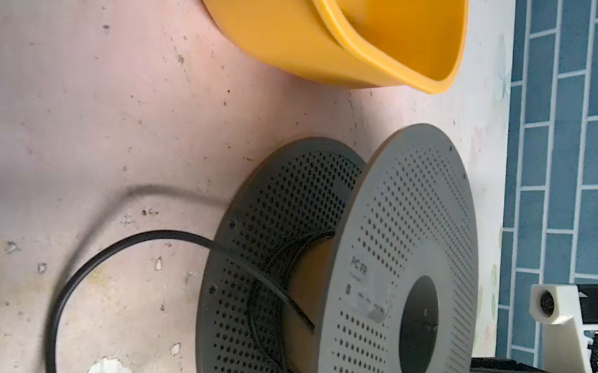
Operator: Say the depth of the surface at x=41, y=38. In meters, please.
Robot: 0.139 m
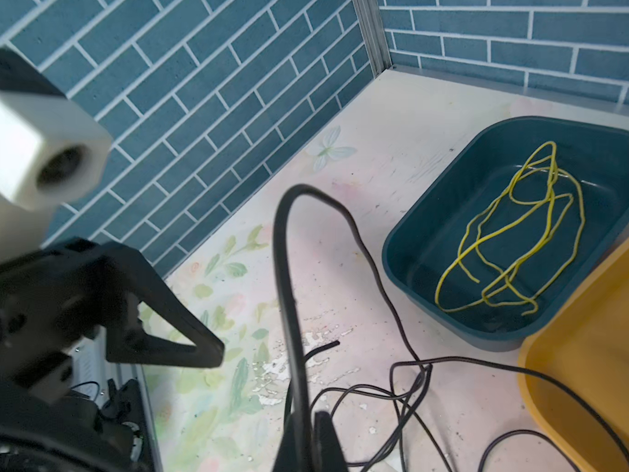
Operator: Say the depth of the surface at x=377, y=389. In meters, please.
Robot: 0.332 m
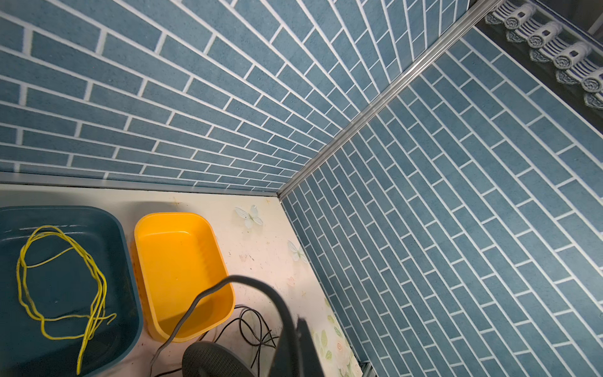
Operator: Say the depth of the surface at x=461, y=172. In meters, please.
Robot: 0.628 m
